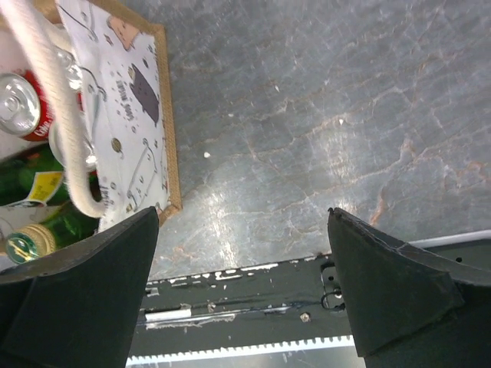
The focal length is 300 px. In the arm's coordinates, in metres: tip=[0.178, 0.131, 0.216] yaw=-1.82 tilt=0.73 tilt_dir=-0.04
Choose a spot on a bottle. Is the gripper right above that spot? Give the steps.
Bottle: at (67, 226)
Where the gripper would land: (275, 167)
Offset right in the picture ≈ -0.155 m
Offset up in the picture ≈ -0.032 m
Picture right, in the arm's axes = (cos(yaw), sin(yaw)) = (cos(-1.82), sin(-1.82)) = (-0.247, -0.969)
Picture up, in the arm's axes = (-sin(yaw), cos(yaw)) = (0.969, -0.247)
Move = offset right * picture right + offset up * picture up = -0.155 * (-0.247, -0.969) + (-0.032) * (0.969, -0.247) = (0.007, 0.158) m
Goal = tip + move = (0.178, 0.131) + (0.007, 0.158) = (0.185, 0.289) m
Distance to move = sqrt(0.007^2 + 0.158^2) = 0.158 m
Lined up (within 0.02 m)? 0.158 >= 0.02, so no
